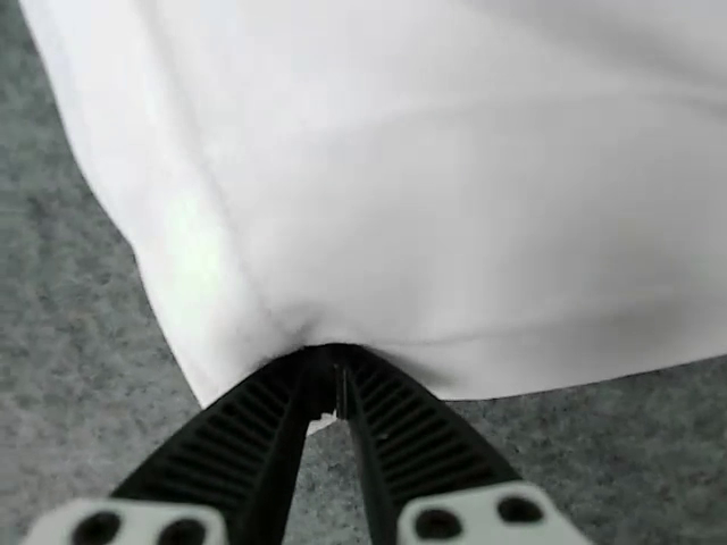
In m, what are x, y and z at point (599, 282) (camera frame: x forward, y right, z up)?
(0.111, 0.053, -0.003)

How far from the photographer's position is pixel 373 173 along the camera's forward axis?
10.3 centimetres

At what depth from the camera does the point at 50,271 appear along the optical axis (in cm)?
11.3

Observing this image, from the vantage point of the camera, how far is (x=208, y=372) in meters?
0.12

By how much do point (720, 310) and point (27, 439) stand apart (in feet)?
0.55

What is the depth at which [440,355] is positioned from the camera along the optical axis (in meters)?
0.12

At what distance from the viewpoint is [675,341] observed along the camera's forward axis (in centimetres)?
11.6

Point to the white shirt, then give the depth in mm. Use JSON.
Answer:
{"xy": [431, 203], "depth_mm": 105}

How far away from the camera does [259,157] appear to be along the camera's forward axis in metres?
0.10

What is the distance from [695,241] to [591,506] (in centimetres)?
7.3

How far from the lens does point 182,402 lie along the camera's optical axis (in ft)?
0.41

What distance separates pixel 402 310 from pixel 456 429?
3.0 cm

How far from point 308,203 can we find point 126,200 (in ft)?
0.12

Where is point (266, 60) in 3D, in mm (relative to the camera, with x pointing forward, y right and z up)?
(96, -16, 38)

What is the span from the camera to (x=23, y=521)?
0.461 ft
